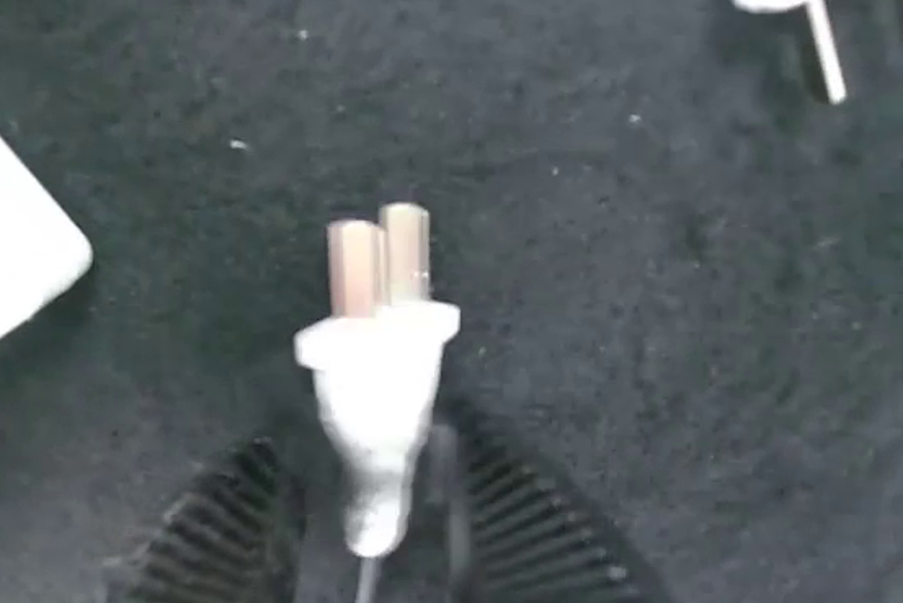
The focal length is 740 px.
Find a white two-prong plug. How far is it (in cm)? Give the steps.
Location: (373, 355)
Edge pixels: (295, 356), (434, 393)
Span in the image = √((434 − 295)² + (393 − 356)²) = 144 px
Actual span ≈ 2.1 cm
Distance = focal length × actual span ÷ span in the image = 740 × 2.1 ÷ 144 = 10.8 cm
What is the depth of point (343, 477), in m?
0.113
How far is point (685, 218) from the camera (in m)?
0.107
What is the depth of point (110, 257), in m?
0.110
